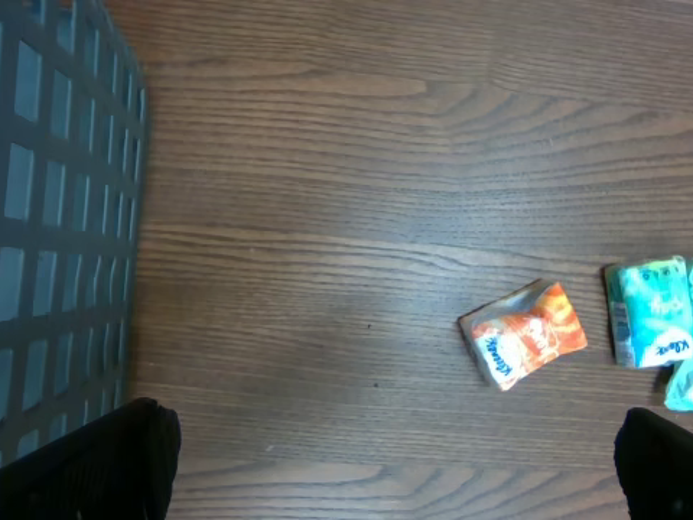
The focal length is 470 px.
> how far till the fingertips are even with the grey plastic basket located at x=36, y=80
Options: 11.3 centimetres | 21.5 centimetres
11.3 centimetres
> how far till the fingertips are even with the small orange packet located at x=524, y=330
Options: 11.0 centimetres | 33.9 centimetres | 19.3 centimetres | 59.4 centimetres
19.3 centimetres
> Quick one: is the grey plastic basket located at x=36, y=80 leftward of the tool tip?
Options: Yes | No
Yes
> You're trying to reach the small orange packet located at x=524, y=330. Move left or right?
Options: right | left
right
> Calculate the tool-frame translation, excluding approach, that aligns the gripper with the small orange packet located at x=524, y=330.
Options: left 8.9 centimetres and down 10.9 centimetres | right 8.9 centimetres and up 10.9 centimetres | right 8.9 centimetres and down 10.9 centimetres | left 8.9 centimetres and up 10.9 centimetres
right 8.9 centimetres and down 10.9 centimetres
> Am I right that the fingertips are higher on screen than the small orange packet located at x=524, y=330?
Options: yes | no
no
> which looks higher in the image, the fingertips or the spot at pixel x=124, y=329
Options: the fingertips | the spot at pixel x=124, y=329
the spot at pixel x=124, y=329
